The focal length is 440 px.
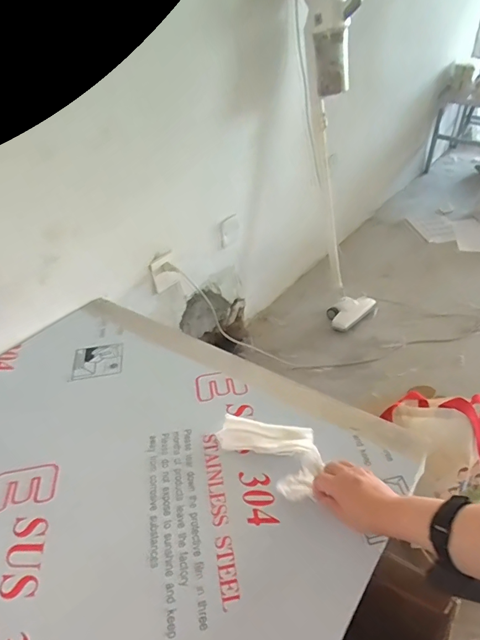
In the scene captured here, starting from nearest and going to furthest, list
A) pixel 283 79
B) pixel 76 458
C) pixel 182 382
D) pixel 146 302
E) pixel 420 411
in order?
pixel 76 458
pixel 182 382
pixel 420 411
pixel 146 302
pixel 283 79

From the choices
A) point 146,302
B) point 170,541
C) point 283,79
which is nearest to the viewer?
point 170,541

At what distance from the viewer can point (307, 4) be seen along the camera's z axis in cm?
124.1

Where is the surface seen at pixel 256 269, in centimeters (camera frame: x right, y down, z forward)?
(6.4, -16.9, 159.5)

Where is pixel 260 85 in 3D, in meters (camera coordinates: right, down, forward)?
(0.064, -0.647, 1.335)

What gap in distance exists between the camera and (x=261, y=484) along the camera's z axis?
2.055 feet

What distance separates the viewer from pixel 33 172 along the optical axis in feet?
3.075

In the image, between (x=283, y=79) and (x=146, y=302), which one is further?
(x=283, y=79)

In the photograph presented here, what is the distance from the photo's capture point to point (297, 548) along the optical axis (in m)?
0.558

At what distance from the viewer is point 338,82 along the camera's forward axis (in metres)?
1.284

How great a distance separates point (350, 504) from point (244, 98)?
1.171m

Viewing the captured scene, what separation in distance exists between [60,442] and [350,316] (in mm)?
1168

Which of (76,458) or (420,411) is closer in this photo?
(76,458)

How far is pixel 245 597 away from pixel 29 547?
0.292 meters

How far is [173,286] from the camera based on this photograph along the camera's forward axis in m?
1.261

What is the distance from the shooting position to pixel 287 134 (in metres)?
1.419

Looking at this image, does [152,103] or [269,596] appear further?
[152,103]

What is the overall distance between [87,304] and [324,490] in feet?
2.258

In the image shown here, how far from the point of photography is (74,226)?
39.78 inches

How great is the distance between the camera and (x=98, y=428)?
0.734 meters

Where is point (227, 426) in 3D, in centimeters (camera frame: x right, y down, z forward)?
(-1.9, 17.6, 70.4)

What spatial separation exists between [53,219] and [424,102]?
222.9cm

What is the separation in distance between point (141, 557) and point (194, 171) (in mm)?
1017
